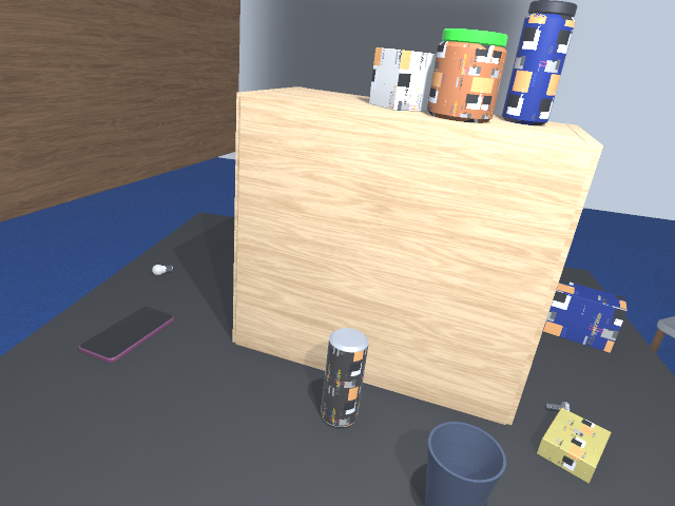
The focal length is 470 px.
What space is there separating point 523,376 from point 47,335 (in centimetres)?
75.0

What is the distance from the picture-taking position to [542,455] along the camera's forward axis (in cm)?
64.0

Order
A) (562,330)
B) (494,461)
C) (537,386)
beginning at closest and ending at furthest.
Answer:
(494,461)
(537,386)
(562,330)

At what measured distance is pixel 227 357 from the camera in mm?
768

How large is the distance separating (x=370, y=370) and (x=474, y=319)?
186mm

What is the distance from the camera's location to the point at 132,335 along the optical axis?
78.2cm

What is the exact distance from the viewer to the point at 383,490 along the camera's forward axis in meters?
0.565

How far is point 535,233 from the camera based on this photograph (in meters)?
0.581

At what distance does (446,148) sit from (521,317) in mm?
248

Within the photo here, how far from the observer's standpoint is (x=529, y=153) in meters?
0.551

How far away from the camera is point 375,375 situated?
73.4 centimetres

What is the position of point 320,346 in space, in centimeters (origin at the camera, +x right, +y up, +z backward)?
(-2.8, -14.9, -74.9)

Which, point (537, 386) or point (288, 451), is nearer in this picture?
point (288, 451)

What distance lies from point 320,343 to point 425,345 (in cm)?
16.8

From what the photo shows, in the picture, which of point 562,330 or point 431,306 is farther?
point 562,330

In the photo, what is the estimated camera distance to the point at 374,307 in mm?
691

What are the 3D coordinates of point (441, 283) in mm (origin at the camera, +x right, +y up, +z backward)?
(143, -41, -644)

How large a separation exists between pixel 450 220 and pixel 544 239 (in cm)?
11.6

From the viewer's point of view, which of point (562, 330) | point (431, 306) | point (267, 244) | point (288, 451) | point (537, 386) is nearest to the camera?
point (288, 451)

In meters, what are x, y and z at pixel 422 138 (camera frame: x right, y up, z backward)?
(0.106, 0.143, -0.585)

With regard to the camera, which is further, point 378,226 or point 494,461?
point 378,226

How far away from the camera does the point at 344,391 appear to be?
0.623 meters

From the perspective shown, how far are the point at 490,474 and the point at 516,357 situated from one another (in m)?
0.176
